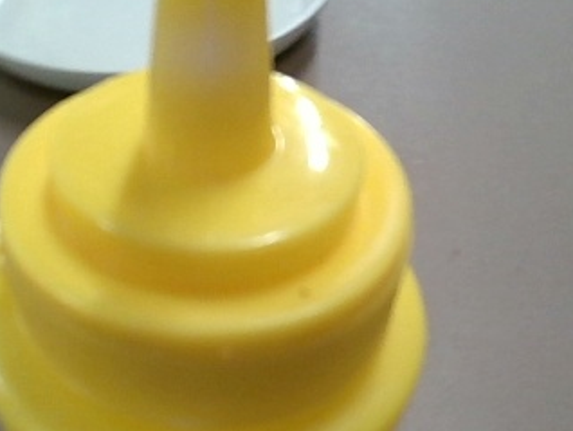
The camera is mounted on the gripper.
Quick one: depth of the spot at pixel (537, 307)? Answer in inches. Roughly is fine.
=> From the lens, the spot at pixel (537, 307) is about 10 in away.
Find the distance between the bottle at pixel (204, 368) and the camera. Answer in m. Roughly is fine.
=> The bottle at pixel (204, 368) appears at a camera distance of 0.07 m.
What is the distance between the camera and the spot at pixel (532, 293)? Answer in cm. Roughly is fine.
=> The depth of the spot at pixel (532, 293) is 25 cm.
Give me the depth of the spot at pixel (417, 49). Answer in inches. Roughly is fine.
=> From where the picture was taken, the spot at pixel (417, 49) is about 14 in away.
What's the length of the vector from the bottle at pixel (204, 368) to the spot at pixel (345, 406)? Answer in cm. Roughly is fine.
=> The bottle at pixel (204, 368) and the spot at pixel (345, 406) are 2 cm apart.
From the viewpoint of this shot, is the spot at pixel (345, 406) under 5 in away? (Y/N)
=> Y
